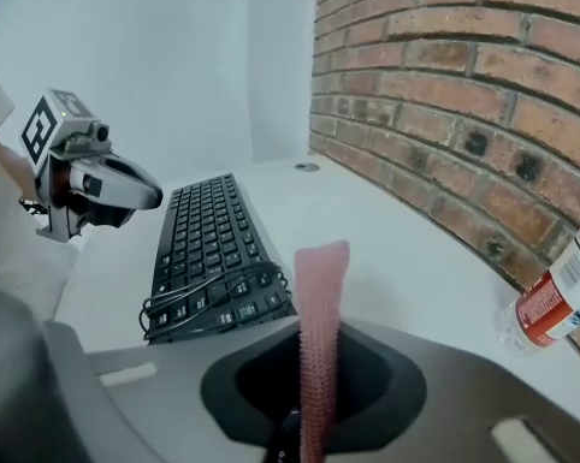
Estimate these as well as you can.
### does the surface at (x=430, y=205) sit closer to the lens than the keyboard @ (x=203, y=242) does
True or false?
False

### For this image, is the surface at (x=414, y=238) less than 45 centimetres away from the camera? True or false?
True

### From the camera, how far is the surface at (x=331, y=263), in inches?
It's roughly 3.6 inches from the lens.

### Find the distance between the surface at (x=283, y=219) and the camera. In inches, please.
Looks like 11.2 inches.

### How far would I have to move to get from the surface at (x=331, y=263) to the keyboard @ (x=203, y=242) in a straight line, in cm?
I get 17.2 centimetres.

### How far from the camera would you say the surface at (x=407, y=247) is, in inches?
8.6 inches.

